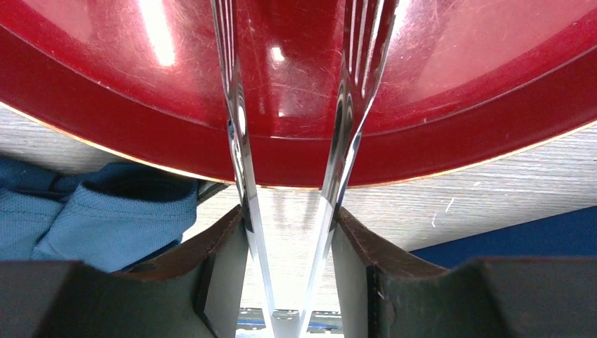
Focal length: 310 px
- sideways move to the red tray @ (110, 70): left: 74 millimetres
- the dark blue cloth @ (100, 217) distance from fingertips: 105 millimetres
- the red tray @ (110, 70) camera range: 126 millimetres
